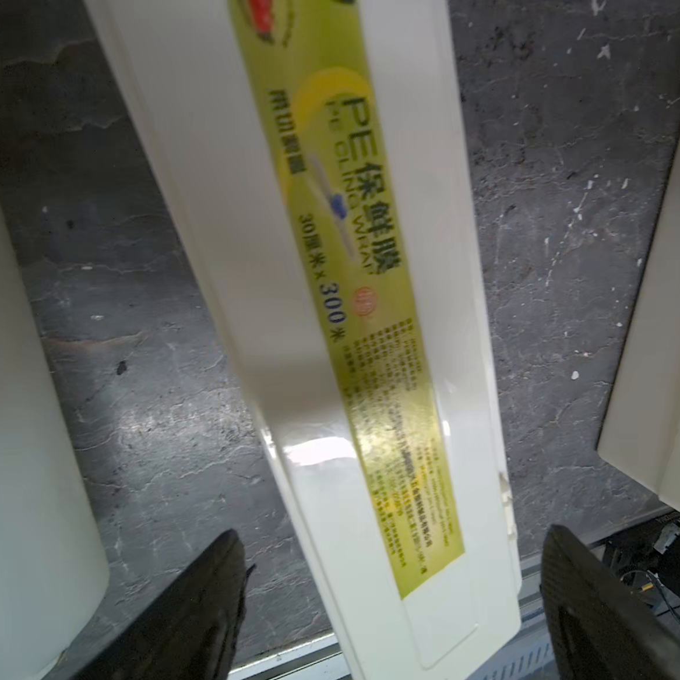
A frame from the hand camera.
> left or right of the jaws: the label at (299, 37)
left
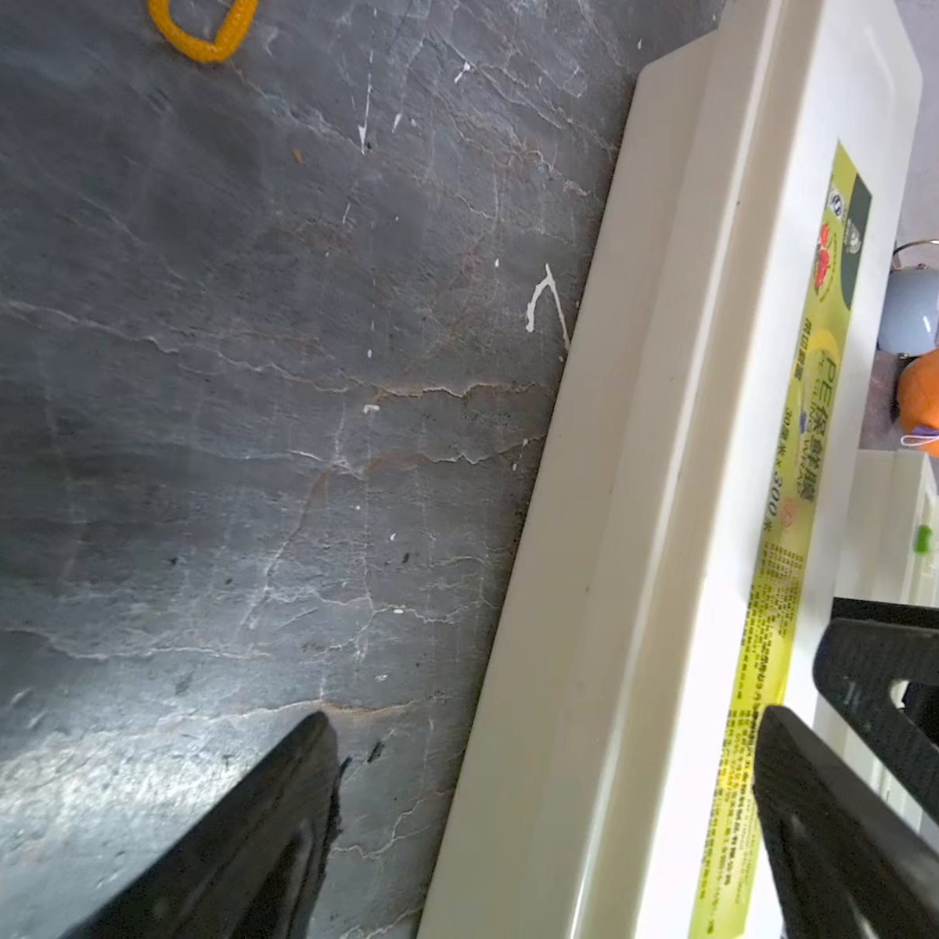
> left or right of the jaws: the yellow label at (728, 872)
right
